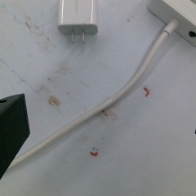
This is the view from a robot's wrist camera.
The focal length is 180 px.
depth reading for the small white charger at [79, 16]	8 inches.
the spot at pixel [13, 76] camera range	9 inches.
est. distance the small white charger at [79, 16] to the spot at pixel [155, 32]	4 inches.
